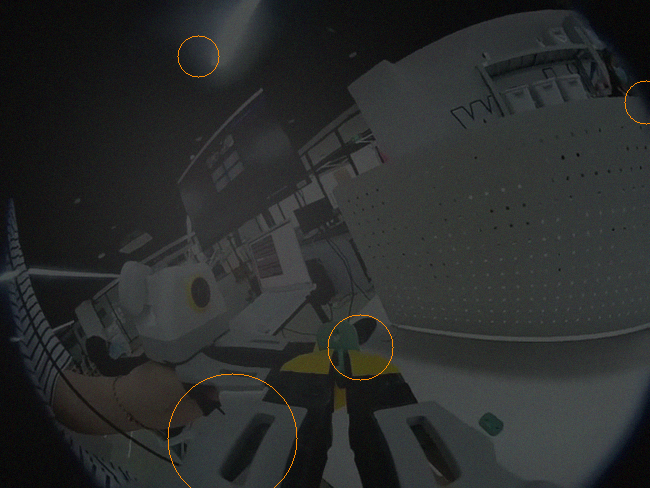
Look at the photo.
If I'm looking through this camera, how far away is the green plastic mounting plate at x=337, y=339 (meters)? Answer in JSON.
{"result_m": 0.126}
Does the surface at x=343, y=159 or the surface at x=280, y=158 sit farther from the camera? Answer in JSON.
{"result": "surface at x=343, y=159"}
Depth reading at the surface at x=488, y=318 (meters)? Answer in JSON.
{"result_m": 0.311}
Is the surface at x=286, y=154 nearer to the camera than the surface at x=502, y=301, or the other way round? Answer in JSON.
{"result": "surface at x=502, y=301"}
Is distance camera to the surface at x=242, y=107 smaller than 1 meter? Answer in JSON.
{"result": true}
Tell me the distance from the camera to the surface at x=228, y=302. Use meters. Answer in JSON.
{"result_m": 3.876}
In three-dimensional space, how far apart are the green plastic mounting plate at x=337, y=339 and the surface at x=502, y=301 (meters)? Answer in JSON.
{"result_m": 0.318}
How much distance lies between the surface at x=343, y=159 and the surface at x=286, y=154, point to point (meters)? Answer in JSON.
{"result_m": 3.921}
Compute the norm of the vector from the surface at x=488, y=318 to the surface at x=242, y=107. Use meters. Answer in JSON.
{"result_m": 0.838}
